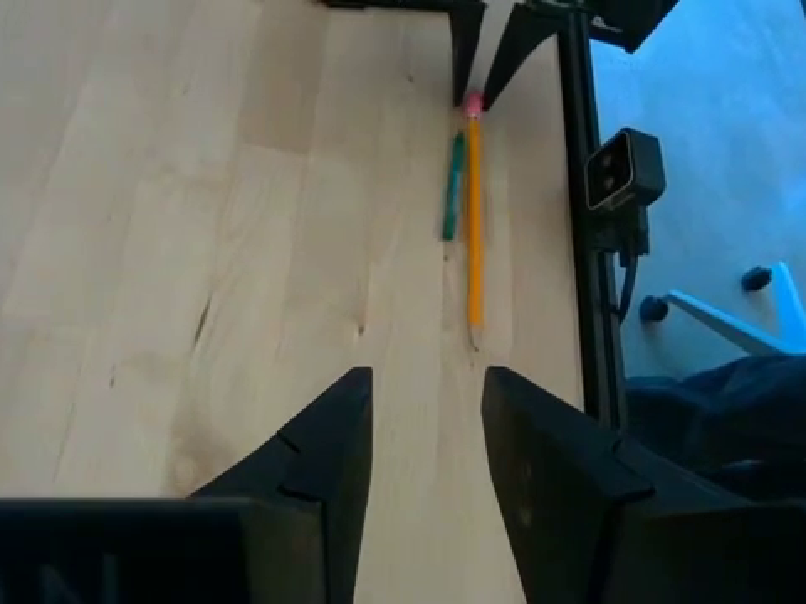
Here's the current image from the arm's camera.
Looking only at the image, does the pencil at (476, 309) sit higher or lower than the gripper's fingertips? higher
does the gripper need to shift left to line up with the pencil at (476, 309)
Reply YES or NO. NO
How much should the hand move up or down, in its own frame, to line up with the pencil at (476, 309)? down 61 millimetres
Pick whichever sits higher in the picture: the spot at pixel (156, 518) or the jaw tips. the jaw tips
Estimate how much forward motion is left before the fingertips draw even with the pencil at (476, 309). 219 millimetres
